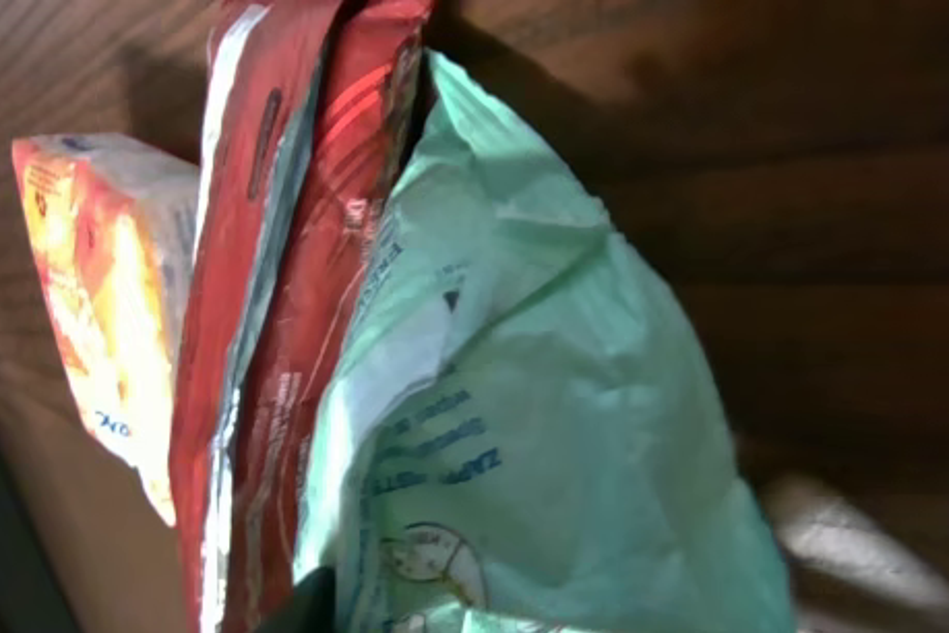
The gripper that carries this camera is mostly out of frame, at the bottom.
Input: Given the wrist camera frame, should the end effector be moved up or down to point directly at the green packet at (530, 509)?
Output: Up
